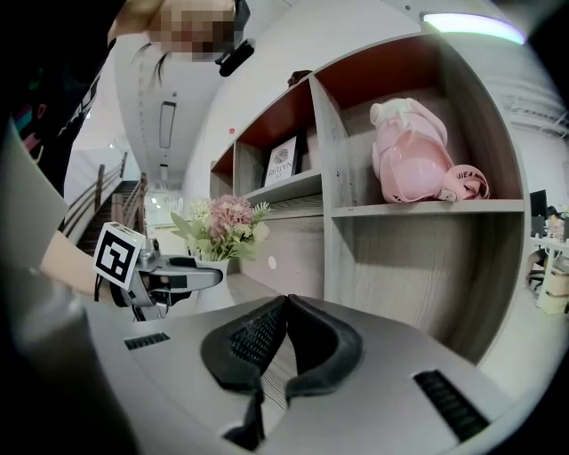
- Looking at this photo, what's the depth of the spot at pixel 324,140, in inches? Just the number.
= 8.0
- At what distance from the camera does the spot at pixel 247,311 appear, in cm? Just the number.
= 7.5
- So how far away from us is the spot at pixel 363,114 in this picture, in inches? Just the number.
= 9.8
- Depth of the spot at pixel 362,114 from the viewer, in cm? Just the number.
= 24.9
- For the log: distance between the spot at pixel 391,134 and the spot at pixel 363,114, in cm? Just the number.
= 19.9
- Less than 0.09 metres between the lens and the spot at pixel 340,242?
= no
